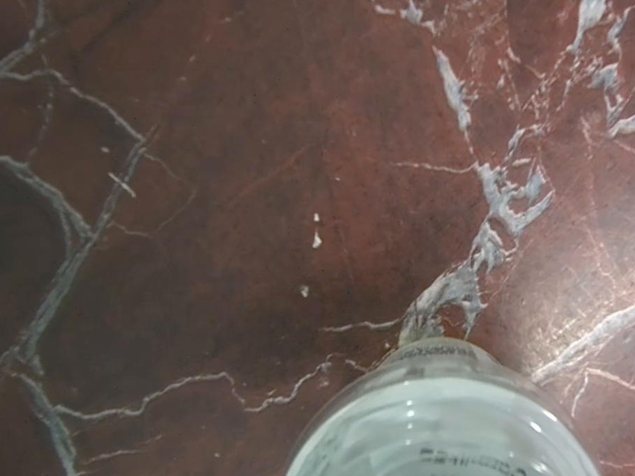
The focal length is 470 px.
Distance from pixel 35,424 to pixel 199,84?
1) 56 mm 2) 26 mm 3) 118 mm
3

how far between pixel 546,311 and pixel 104,31
1) 67 mm 2) 150 mm 3) 224 mm 4) 100 mm
2

What distance separates pixel 35,424 from the camera?
1) 60 mm 2) 104 mm 3) 180 mm
3

How far does pixel 217,378 sit from pixel 314,119?
1) 154 mm 2) 83 mm
2

Estimate the extra distance from the camera to pixel 199,84 compared with pixel 546,311.
1) 78 mm 2) 21 mm 3) 150 mm 4) 40 mm
2

What's the depth of pixel 118,158 in this frame?
1) 82 mm 2) 322 mm 3) 162 mm
3

What's the camera's distance to pixel 217,378?
1) 498 mm 2) 163 mm 3) 93 mm 4) 285 mm
2

